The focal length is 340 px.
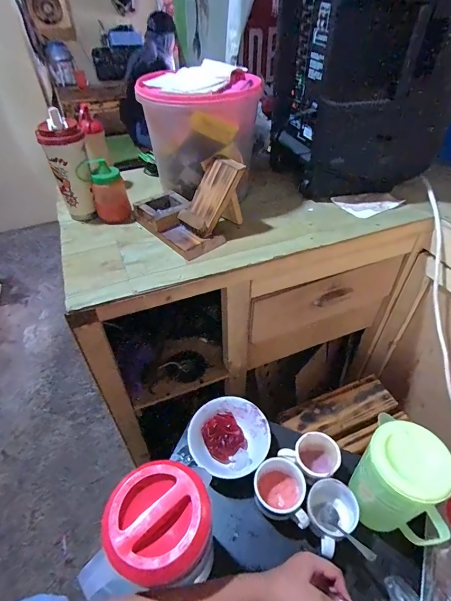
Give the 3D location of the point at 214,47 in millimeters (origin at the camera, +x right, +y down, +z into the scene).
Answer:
(-38, -878, 1186)

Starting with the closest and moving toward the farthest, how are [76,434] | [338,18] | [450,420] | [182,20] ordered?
[338,18] → [450,420] → [182,20] → [76,434]

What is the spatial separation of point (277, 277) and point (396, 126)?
43.6cm

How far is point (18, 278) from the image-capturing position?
232.1cm

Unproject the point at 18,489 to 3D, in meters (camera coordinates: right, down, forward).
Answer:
(-0.835, 0.763, 1.375)

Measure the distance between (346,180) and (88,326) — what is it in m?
0.67

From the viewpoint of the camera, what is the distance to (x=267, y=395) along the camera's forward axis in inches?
42.71

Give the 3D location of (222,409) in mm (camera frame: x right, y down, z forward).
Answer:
(-7, 228, 714)

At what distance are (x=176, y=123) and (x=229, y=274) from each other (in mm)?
351

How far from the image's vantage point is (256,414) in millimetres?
689

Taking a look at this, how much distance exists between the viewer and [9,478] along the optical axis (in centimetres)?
139.0

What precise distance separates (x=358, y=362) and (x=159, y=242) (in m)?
0.76

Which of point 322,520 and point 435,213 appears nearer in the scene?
point 322,520

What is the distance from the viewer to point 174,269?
0.63 metres

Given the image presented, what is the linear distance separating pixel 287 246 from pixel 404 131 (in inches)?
15.28

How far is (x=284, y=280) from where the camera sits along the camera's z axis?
71.2 centimetres

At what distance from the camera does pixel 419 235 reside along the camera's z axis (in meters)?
0.78

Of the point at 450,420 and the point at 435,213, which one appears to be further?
the point at 450,420

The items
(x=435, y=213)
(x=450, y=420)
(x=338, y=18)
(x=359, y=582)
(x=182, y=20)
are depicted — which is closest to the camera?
(x=359, y=582)

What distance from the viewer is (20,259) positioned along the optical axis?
2.46 meters

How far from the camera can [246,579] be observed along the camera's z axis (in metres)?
0.43

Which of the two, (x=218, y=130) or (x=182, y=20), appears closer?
(x=218, y=130)

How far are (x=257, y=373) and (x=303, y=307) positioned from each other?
30.5cm
